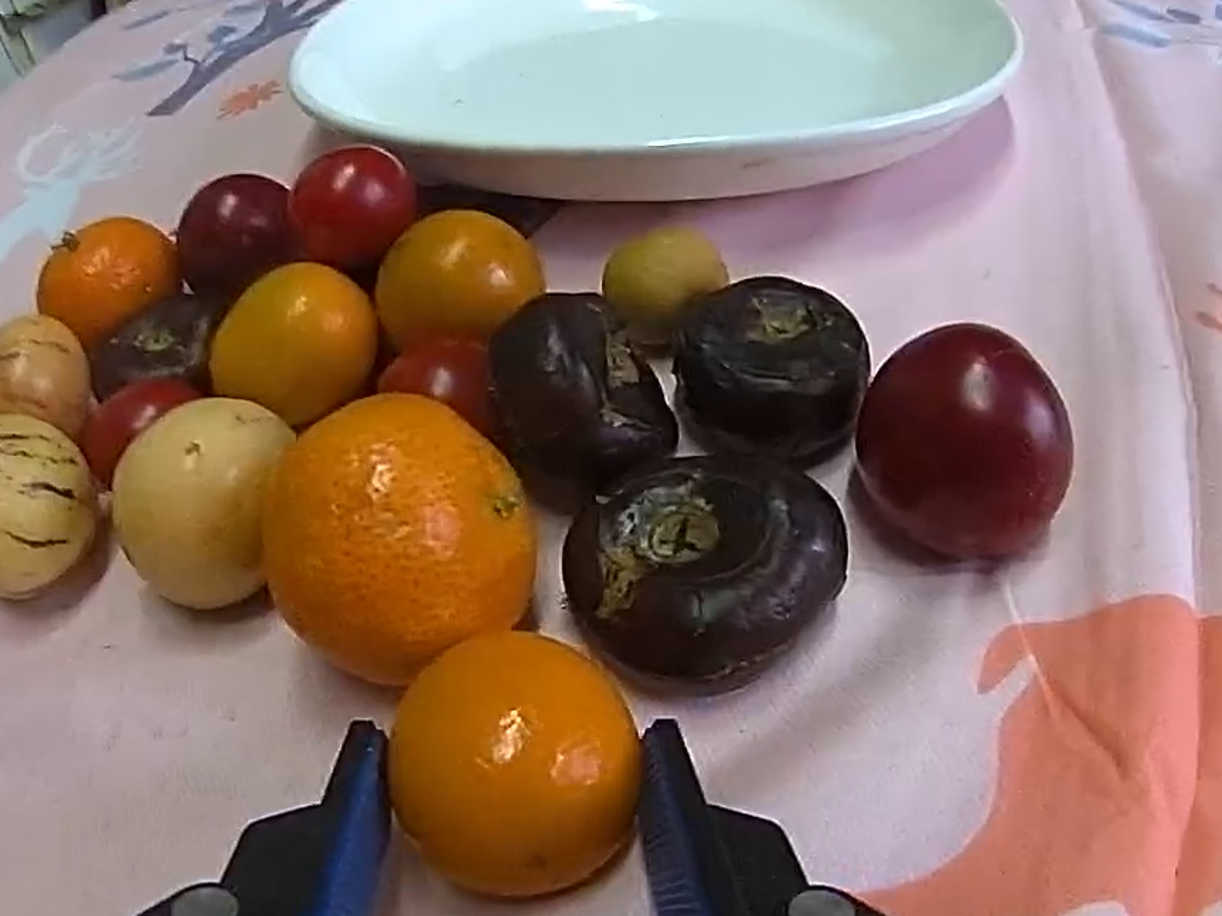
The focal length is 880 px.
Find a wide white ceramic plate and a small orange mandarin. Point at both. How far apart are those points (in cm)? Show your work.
Wide white ceramic plate: at (633, 55), depth ≈ 29.3 cm
Small orange mandarin: at (514, 765), depth ≈ 10.8 cm
Offset in the image plane ≈ 21.3 cm
Depth offset = 29.3 - 10.8 = 18.5 cm
Total distance = √(offset in the image plane² + depth offset²) = √(21.3² + 18.5²) = 28.2 cm
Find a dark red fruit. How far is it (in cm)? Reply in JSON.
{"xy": [963, 426], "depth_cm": 13.0}
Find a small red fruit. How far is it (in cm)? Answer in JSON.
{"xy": [350, 197], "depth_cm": 18.4}
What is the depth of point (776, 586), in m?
0.130
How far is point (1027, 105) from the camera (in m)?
0.248
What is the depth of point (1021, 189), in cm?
21.5
